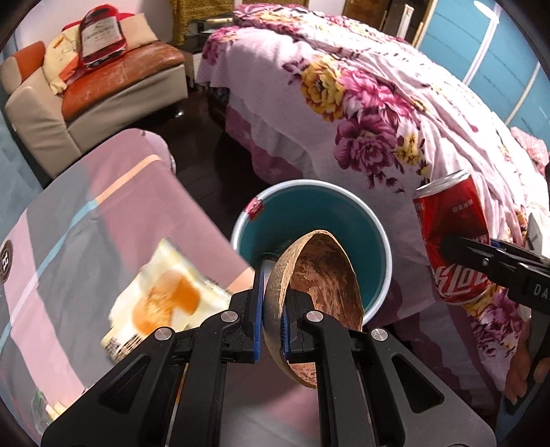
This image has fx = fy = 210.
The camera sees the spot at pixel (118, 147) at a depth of 26.1 cm.
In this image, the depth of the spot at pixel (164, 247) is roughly 17.7 cm.
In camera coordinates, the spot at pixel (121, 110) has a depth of 70.5 cm.
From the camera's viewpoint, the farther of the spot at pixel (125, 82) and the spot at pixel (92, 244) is the spot at pixel (125, 82).
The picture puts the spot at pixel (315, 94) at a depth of 33.4 cm.
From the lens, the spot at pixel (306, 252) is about 14.0 cm away.
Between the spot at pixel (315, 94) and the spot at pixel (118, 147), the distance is 35.6 cm.
